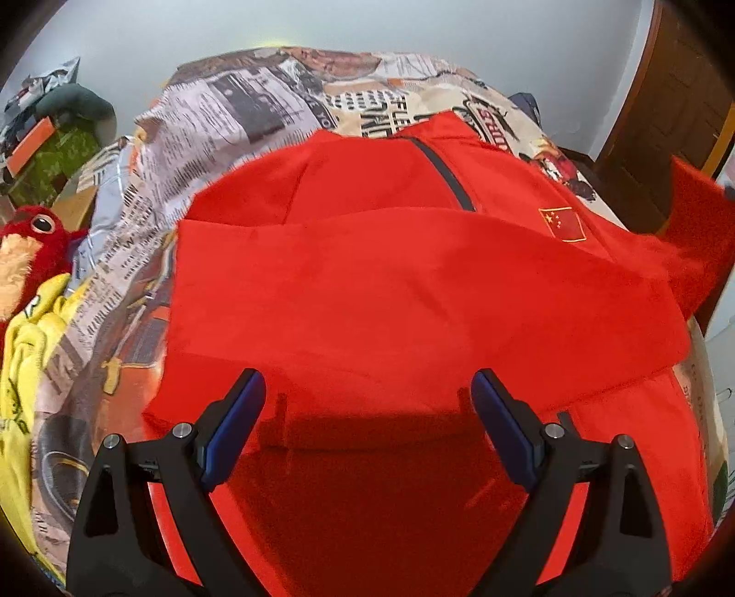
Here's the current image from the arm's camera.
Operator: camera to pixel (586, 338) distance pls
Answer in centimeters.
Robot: 15.9 cm
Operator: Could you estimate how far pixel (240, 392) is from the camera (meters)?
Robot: 0.091 m
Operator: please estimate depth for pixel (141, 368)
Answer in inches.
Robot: 7.1 in
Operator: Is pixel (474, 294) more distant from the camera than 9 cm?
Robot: yes
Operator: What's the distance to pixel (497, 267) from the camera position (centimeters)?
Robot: 18.1 cm
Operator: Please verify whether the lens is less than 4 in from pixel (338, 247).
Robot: no
